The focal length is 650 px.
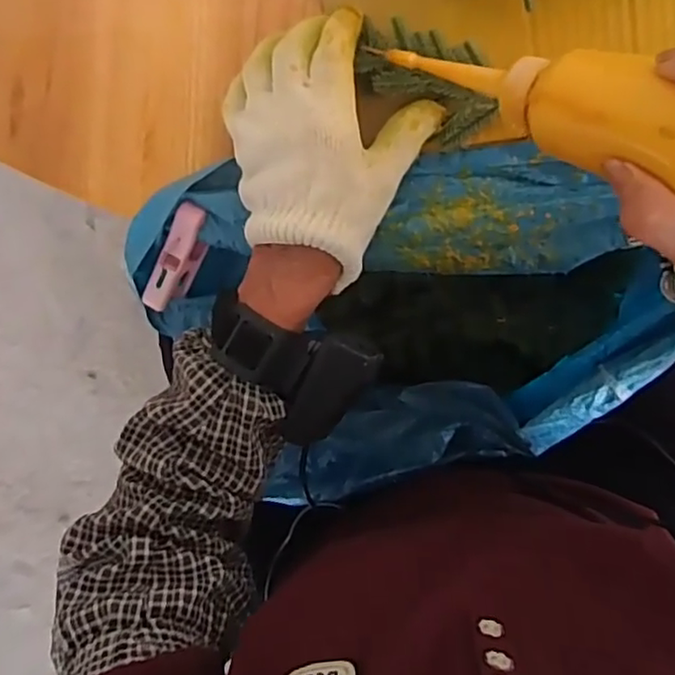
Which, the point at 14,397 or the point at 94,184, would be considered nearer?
the point at 94,184

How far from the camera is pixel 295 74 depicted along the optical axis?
332mm

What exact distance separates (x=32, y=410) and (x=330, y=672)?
1.084 meters

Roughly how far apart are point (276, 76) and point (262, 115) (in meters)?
0.021

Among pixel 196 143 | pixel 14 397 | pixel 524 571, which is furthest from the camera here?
pixel 14 397

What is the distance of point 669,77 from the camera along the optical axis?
234 millimetres

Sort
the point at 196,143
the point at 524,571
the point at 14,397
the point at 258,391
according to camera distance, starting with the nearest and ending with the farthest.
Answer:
the point at 524,571
the point at 258,391
the point at 196,143
the point at 14,397

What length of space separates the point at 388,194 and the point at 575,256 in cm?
11.4

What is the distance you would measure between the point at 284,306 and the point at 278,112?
0.100 metres

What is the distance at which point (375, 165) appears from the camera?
1.125 feet

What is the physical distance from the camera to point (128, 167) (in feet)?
1.329

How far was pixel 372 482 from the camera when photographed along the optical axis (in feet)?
1.709

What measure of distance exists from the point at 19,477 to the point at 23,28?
1.014m

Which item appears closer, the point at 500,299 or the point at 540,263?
the point at 540,263

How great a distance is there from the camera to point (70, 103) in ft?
1.340

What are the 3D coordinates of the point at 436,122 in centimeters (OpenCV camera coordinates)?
(5.5, -11.8, 35.5)

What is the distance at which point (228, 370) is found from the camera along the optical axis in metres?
0.351

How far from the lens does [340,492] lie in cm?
52.1

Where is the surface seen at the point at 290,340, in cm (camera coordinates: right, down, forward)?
(-2.6, 0.2, 35.3)

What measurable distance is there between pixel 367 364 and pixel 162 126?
0.653 feet

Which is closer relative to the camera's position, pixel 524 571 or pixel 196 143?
pixel 524 571

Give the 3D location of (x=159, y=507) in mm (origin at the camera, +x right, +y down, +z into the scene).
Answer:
(-98, 93, 354)

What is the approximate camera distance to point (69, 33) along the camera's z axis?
0.403 m
